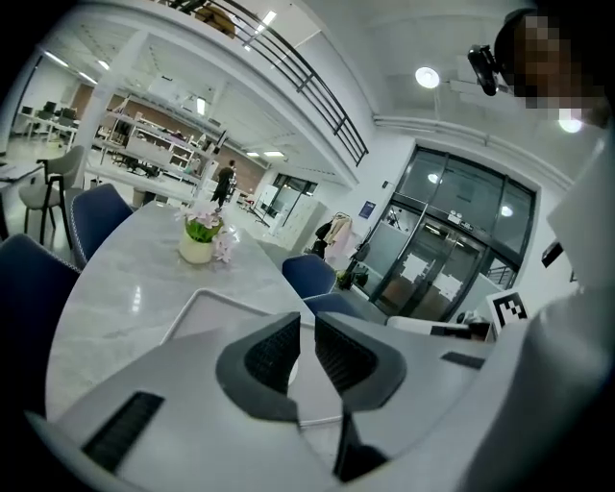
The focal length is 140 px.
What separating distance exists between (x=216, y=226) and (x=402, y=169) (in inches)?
174.48

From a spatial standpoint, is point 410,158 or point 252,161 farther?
point 252,161

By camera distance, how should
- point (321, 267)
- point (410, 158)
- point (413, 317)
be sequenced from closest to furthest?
point (321, 267), point (413, 317), point (410, 158)

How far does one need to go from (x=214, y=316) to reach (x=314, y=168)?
5.258 meters

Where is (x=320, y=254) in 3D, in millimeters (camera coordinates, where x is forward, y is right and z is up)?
(3682, 353, -228)

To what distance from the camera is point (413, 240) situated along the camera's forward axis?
304.0cm

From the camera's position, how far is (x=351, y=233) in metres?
3.595

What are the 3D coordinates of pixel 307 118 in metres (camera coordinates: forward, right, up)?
(2.188, 0.026, 2.335)

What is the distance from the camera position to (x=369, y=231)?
137.75 inches

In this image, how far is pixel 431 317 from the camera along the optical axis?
2.426 metres

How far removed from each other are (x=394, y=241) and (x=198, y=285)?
12.765ft

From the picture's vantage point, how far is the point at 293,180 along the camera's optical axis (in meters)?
5.729

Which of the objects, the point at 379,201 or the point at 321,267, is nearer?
the point at 321,267

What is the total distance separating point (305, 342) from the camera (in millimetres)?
357

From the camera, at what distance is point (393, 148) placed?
3389mm

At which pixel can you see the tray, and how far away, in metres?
(207, 307), 0.288 metres

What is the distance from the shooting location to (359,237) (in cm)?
344.3

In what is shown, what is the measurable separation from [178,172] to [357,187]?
4151 millimetres
